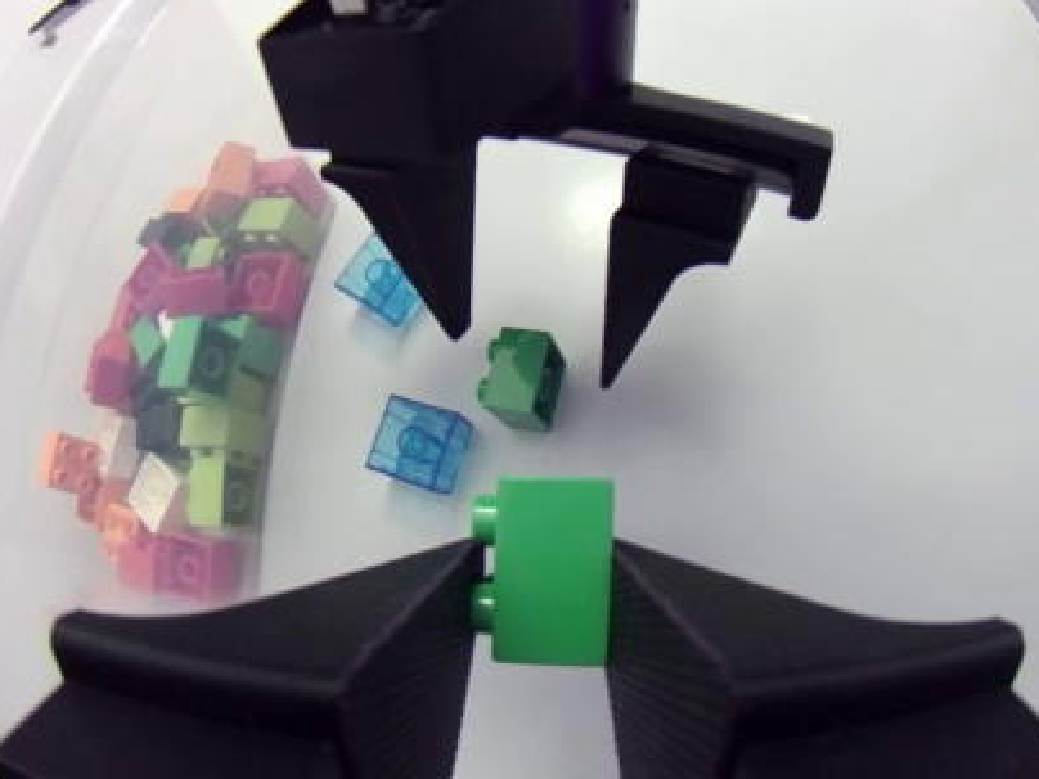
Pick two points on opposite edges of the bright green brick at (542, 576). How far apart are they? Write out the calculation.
Real size ≈ 3.3 cm
Edge pixels: (542, 476), (542, 664)
Size in pixels = 664 − 476 = 188 px
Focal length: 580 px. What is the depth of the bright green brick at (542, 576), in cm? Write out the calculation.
Depth = focal length × real size ÷ size in pixels = 580 × 3.3 ÷ 188 = 10.2 cm
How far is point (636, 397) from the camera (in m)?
0.229
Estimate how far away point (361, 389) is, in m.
0.259
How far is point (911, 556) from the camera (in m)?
0.184
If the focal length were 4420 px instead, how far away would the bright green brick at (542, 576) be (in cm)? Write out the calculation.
Depth = focal length × real size ÷ size in pixels = 4420 × 3.3 ÷ 188 = 77.6 cm
